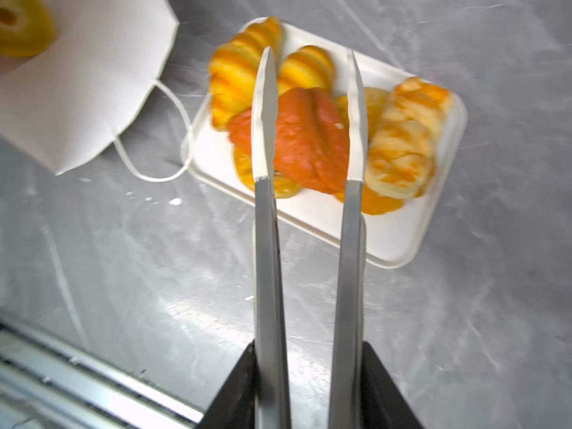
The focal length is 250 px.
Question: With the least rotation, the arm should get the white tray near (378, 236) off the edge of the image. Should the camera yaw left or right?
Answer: left

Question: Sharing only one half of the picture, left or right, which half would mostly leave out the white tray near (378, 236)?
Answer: left

